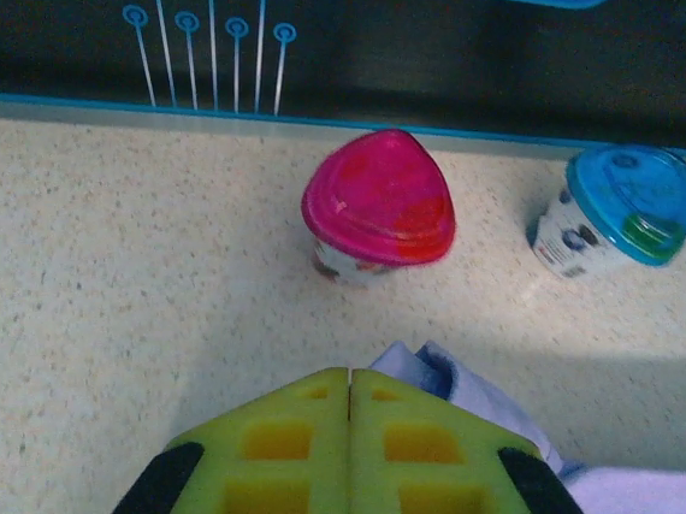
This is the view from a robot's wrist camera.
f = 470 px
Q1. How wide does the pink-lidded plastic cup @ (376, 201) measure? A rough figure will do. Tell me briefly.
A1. A gripper closing on the pink-lidded plastic cup @ (376, 201) needs an opening of about 9 centimeters.

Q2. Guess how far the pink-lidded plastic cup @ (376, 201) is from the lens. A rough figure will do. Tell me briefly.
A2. From the lens, the pink-lidded plastic cup @ (376, 201) is about 28 centimeters away.

